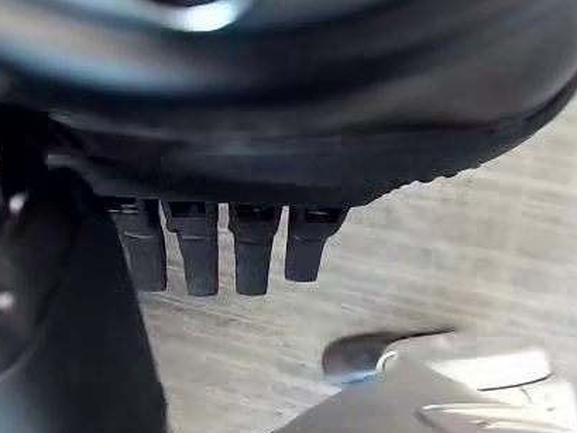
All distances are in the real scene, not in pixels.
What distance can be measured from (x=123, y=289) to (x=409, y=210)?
1.915 ft

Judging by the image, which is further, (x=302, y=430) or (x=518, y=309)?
(x=518, y=309)

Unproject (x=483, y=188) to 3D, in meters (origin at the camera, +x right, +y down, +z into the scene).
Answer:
(0.260, -0.037, 0.603)

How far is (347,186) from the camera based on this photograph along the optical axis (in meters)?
0.082

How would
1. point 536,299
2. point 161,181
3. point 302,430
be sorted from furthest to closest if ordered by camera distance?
point 536,299
point 302,430
point 161,181

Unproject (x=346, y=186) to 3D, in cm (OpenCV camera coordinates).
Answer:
(1.1, -0.6, 8.2)

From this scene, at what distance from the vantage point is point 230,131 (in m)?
0.061

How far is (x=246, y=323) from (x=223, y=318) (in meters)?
0.037

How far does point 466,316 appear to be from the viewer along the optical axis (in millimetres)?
590

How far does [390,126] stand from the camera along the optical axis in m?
0.065

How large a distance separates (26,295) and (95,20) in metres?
0.031

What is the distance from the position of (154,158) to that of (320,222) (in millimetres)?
76

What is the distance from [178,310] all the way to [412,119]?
2.109 feet

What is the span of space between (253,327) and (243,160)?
0.595 m

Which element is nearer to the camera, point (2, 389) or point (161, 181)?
point (2, 389)

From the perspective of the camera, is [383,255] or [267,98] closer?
[267,98]

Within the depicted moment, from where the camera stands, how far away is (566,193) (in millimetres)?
593

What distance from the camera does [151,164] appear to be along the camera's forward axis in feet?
0.217

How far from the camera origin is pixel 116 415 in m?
0.055

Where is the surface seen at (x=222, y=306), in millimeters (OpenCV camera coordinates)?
(-103, 140, 645)

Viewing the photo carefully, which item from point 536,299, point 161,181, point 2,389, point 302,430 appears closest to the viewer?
point 2,389

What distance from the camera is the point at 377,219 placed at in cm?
61.6

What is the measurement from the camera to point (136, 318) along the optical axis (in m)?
0.064
